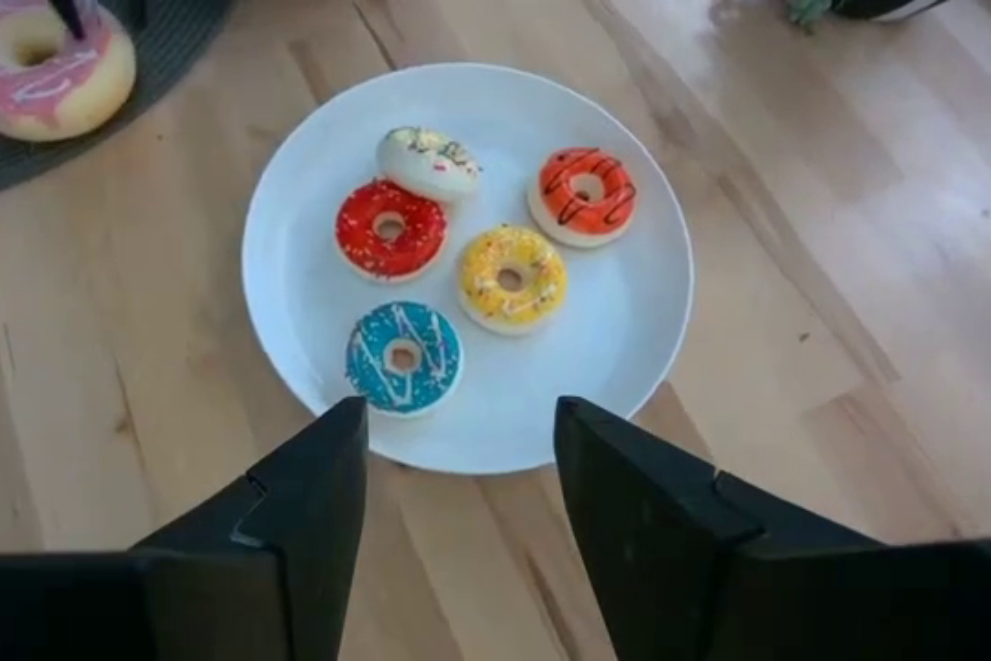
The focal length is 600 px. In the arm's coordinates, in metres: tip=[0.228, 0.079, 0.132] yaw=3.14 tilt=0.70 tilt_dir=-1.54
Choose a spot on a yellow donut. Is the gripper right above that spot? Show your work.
Yellow donut: pixel (512, 291)
Going straight down, the gripper lands at: (455, 493)
Offset right in the picture ~ 0.027 m
Offset up in the picture ~ 0.088 m
Picture right, in the arm's axes = (cos(yaw), sin(yaw)) = (cos(3.14), sin(3.14)) = (-1.000, 0.002)
Picture up, in the arm's axes = (-sin(yaw), cos(yaw)) = (-0.002, -1.000)
Move = offset right * picture right + offset up * picture up = 0.027 * (-1.000, 0.002) + 0.088 * (-0.002, -1.000) = (-0.027, -0.088) m
Target = tip + move = (0.228, 0.079) + (-0.027, -0.088) = (0.201, -0.009) m
Distance to move = sqrt((-0.027)**2 + (-0.088)**2) = 0.092 m
Lined up (within 0.02 m)? 0.092 >= 0.02, so no
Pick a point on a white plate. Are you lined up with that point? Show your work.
White plate: pixel (601, 351)
Going straight down, the gripper lands at: (455, 493)
Offset right in the picture ~ 0.066 m
Offset up in the picture ~ 0.061 m
Picture right, in the arm's axes = (cos(yaw), sin(yaw)) = (cos(3.14), sin(3.14)) = (-1.000, 0.002)
Picture up, in the arm's axes = (-sin(yaw), cos(yaw)) = (-0.002, -1.000)
Move = offset right * picture right + offset up * picture up = 0.066 * (-1.000, 0.002) + 0.061 * (-0.002, -1.000) = (-0.066, -0.061) m
Target = tip + move = (0.228, 0.079) + (-0.066, -0.061) = (0.162, 0.018) m
Distance to move = sqrt((-0.066)**2 + (-0.061)**2) = 0.090 m
Lined up (within 0.02 m)? 0.090 >= 0.02, so no
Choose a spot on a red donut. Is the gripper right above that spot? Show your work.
Red donut: pixel (389, 226)
Going straight down, the gripper lands at: (455, 493)
Offset right in the picture ~ -0.028 m
Offset up in the picture ~ 0.118 m
Picture right, in the arm's axes = (cos(yaw), sin(yaw)) = (cos(3.14), sin(3.14)) = (-1.000, 0.002)
Picture up, in the arm's axes = (-sin(yaw), cos(yaw)) = (-0.002, -1.000)
Move = offset right * picture right + offset up * picture up = -0.028 * (-1.000, 0.002) + 0.118 * (-0.002, -1.000) = (0.028, -0.118) m
Target = tip + move = (0.228, 0.079) + (0.028, -0.118) = (0.256, -0.039) m
Distance to move = sqrt(0.028**2 + (-0.118)**2) = 0.121 m
Lined up (within 0.02 m)? 0.121 >= 0.02, so no
